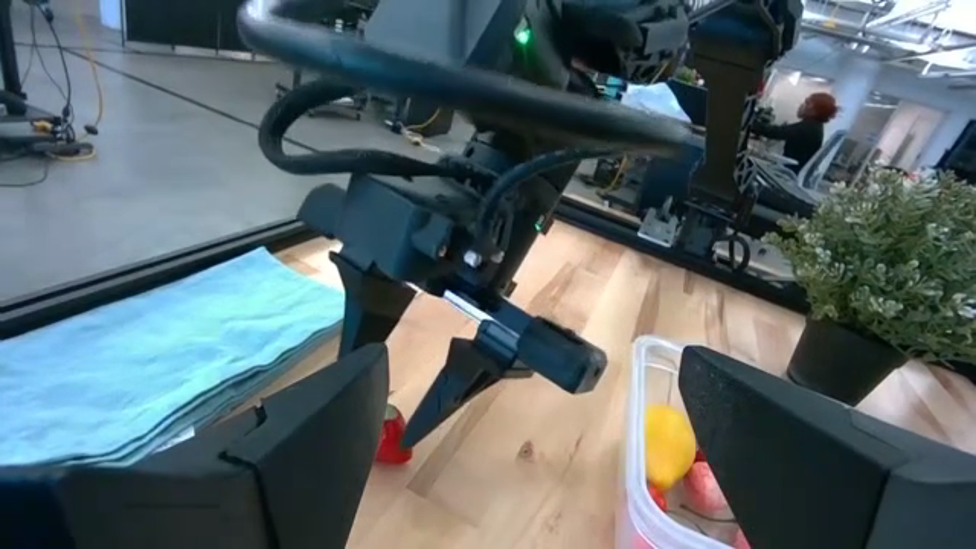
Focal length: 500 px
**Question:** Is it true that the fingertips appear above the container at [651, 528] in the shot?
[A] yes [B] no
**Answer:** [A] yes

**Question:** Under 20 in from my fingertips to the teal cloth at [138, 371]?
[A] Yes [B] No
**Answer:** [A] Yes

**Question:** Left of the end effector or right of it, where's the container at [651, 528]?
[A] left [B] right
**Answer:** [B] right

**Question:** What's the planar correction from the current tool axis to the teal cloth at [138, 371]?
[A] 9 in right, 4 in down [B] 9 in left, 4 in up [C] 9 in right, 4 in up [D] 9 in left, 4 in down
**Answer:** [D] 9 in left, 4 in down

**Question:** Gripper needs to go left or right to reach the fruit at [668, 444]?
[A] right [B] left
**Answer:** [A] right

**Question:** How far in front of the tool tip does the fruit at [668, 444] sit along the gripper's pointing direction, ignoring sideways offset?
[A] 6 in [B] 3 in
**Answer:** [A] 6 in

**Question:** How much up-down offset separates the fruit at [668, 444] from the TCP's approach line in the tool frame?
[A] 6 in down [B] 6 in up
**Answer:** [A] 6 in down

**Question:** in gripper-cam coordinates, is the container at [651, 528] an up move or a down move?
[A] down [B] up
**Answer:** [A] down

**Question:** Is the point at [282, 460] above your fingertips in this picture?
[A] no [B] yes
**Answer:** [A] no

